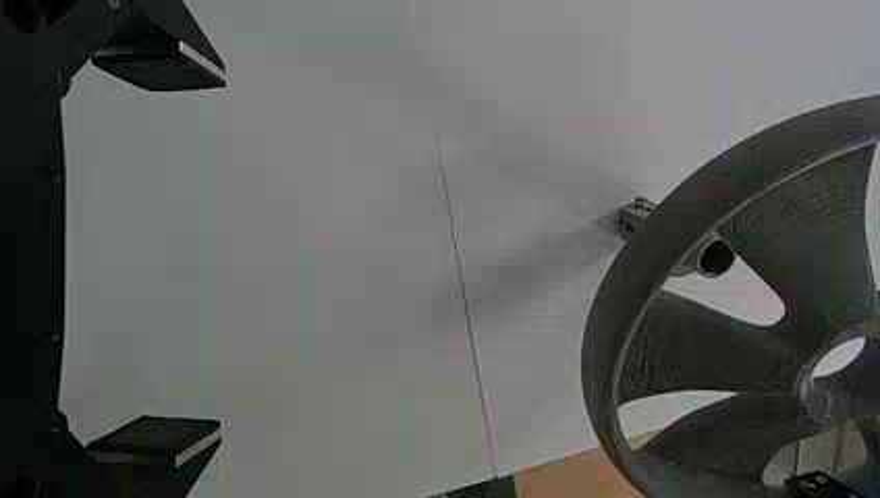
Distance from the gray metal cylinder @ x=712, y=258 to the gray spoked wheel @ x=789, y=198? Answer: About 16.9 centimeters.
